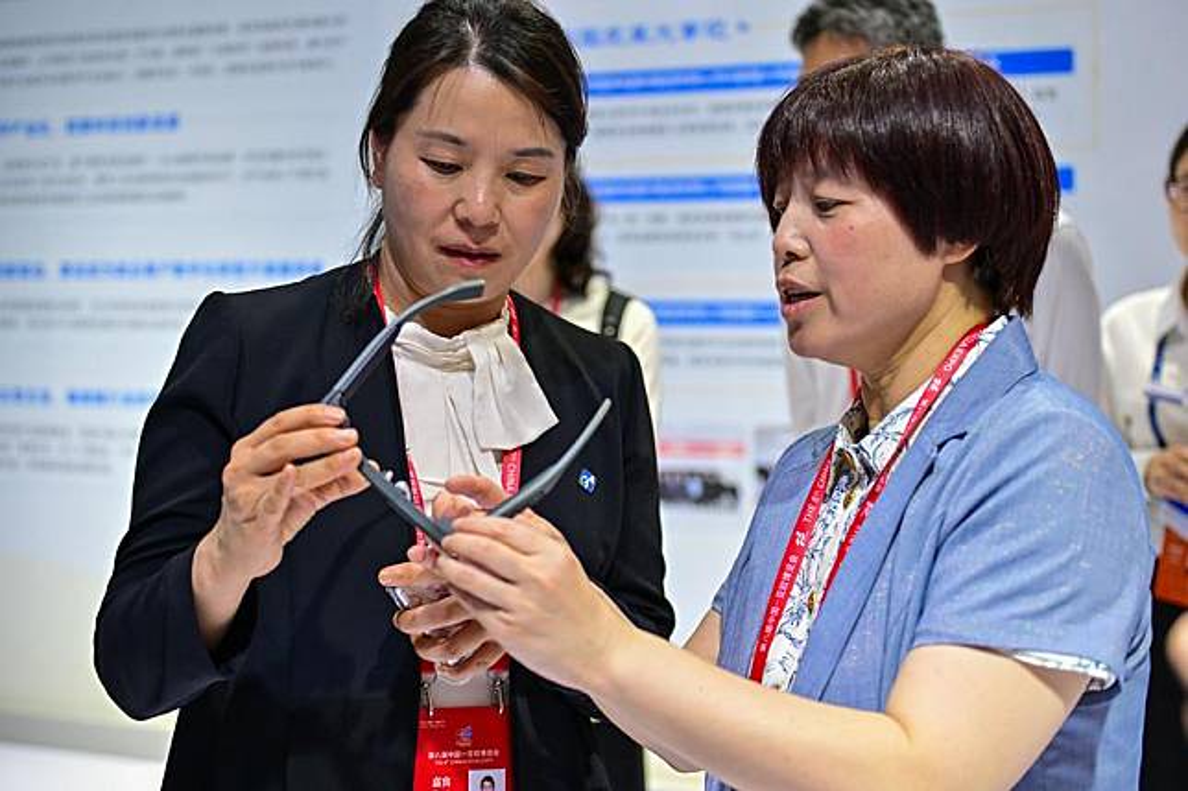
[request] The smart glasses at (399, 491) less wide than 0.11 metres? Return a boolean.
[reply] False
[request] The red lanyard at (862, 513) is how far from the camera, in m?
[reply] 1.69 metres
